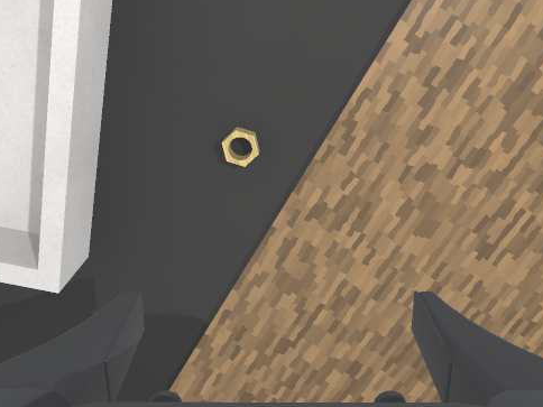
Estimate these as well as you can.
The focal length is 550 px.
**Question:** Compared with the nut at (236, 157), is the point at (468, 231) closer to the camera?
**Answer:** Nope.

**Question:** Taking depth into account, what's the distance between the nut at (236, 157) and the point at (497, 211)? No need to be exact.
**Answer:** It's about 90 centimetres.

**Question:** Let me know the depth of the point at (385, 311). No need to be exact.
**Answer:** Looks like 104 centimetres.

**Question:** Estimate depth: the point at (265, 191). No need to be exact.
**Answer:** Roughly 17 centimetres from the viewpoint.

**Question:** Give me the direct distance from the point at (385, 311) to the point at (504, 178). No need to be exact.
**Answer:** Best guess: 32 centimetres.

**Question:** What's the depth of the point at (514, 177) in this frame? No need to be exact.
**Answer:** It's about 94 centimetres away.

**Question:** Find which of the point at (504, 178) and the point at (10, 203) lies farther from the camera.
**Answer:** It would be the point at (504, 178).

